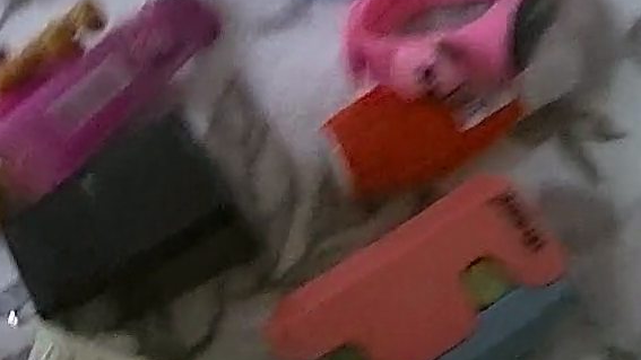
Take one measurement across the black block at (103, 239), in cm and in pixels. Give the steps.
Real size: about 5.1 cm
Edge pixels: (22, 284), (225, 174)
Size in pixels = sqrt((225 - 22)^2 + (284 - 174)^2) = 231 px
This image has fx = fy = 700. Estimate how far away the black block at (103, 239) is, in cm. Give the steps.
Depth = focal length * real size / size in pixels = 700 * 5.1 / 231 = 15.5 cm
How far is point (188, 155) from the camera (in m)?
0.148
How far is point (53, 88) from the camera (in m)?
0.160
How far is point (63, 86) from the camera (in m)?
0.160
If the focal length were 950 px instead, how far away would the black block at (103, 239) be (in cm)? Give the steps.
Depth = focal length * real size / size in pixels = 950 * 5.1 / 231 = 21.0 cm
